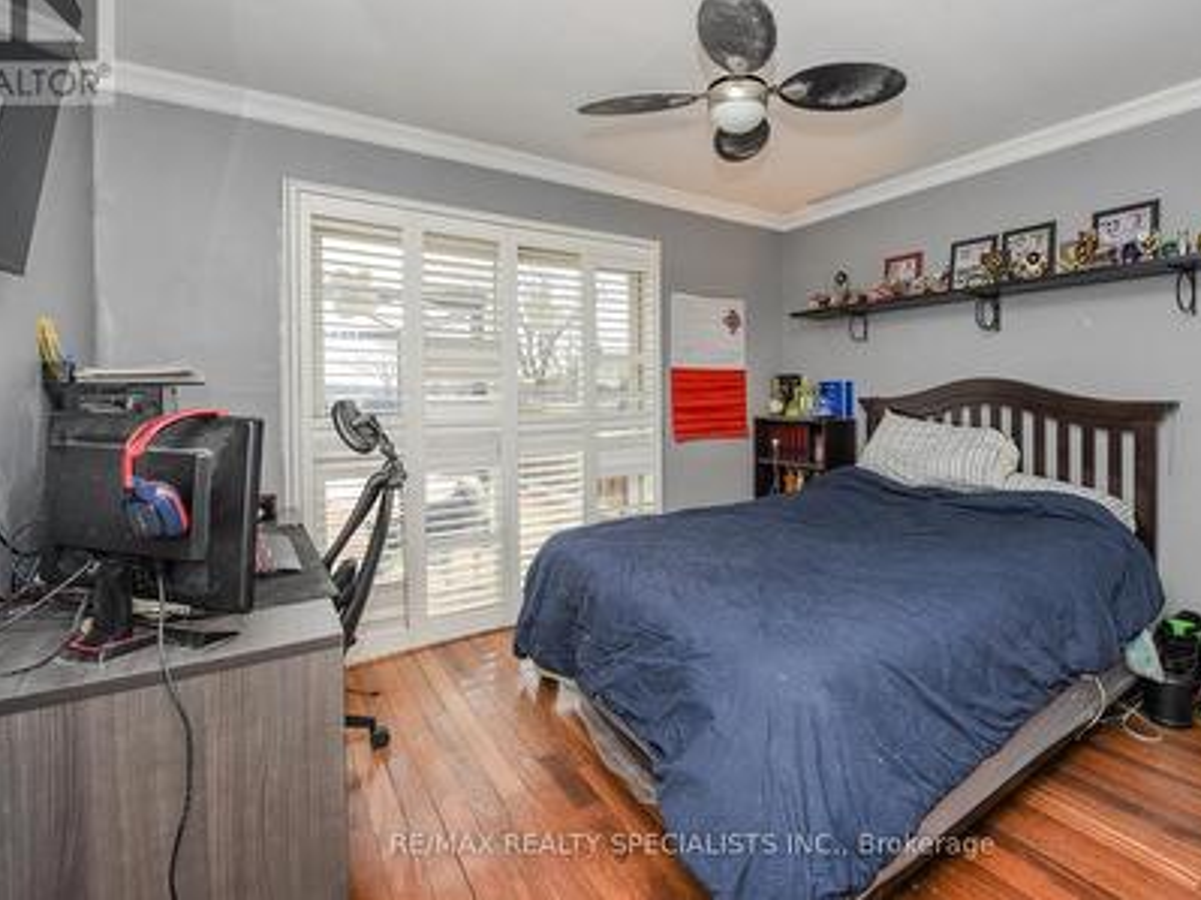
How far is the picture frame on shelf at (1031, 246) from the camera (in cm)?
311.6
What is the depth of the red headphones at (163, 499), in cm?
119.6
